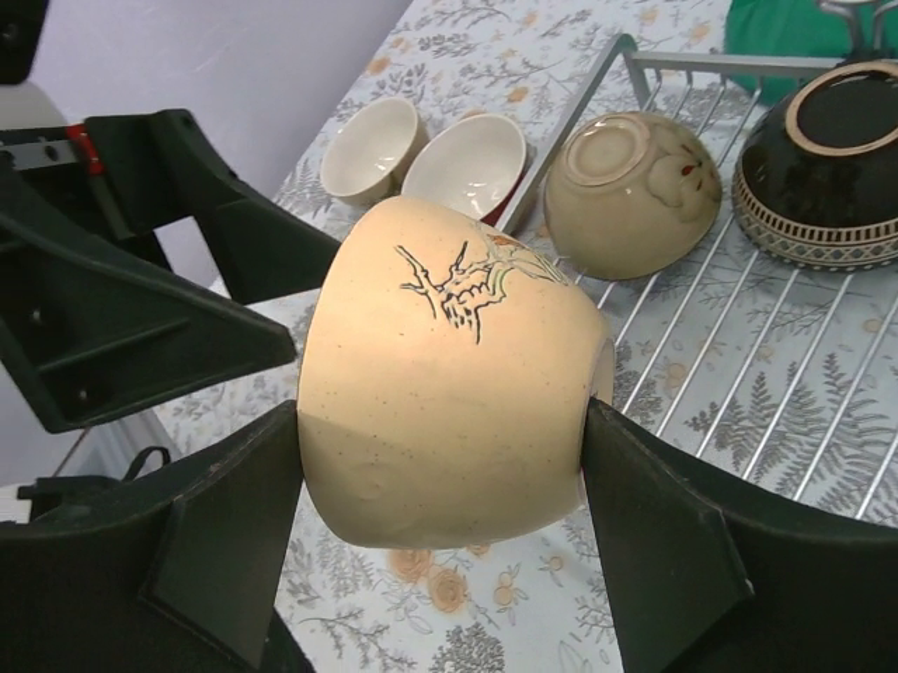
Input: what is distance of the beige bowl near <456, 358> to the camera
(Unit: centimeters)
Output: 12.8 cm
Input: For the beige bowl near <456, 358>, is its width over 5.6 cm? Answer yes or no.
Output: yes
